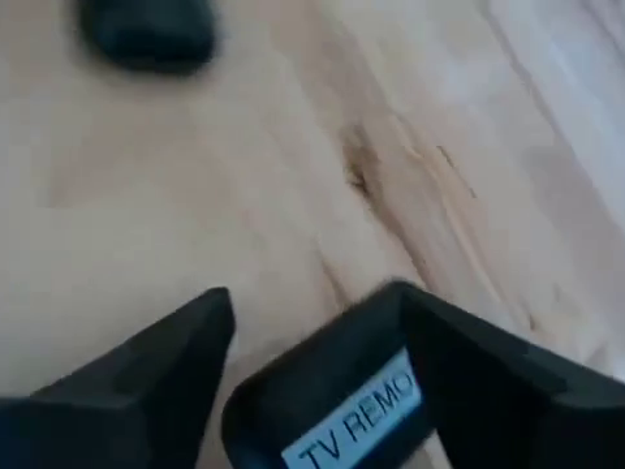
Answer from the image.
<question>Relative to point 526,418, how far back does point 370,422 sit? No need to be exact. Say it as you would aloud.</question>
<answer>Four centimetres.</answer>
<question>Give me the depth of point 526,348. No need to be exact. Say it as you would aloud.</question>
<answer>Seven centimetres.</answer>
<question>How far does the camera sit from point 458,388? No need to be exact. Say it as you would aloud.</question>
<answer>Eight centimetres.</answer>
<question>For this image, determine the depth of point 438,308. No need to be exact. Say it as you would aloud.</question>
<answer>Nine centimetres.</answer>
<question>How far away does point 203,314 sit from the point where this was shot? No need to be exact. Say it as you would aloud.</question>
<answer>Eight centimetres.</answer>
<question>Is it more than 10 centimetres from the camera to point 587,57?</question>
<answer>Yes.</answer>
